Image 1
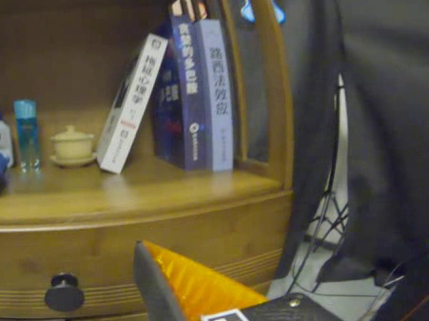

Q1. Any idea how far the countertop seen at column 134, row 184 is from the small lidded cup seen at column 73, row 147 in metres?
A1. 0.17m.

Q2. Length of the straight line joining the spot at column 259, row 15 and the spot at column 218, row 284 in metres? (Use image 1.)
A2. 0.36m.

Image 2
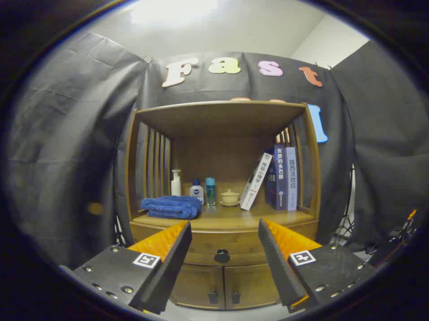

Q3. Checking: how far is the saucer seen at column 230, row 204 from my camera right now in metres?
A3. 0.56m.

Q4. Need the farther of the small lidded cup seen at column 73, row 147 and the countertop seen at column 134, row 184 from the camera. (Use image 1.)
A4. The small lidded cup.

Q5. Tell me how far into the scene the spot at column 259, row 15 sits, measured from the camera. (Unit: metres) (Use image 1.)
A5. 0.36m.

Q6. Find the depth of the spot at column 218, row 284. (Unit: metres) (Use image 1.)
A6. 0.11m.

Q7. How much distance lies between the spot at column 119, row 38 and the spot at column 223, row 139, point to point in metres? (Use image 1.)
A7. 0.34m.

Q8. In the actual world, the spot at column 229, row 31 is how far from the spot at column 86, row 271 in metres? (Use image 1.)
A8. 0.41m.

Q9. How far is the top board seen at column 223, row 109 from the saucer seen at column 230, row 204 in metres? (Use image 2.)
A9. 0.41m.

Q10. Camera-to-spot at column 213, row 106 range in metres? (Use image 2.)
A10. 0.41m.

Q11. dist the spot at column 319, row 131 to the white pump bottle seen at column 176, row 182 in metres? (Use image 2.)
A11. 0.88m.

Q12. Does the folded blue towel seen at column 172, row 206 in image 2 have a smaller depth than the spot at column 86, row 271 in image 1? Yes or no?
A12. No.

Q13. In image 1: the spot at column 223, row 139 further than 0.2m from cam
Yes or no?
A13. Yes.

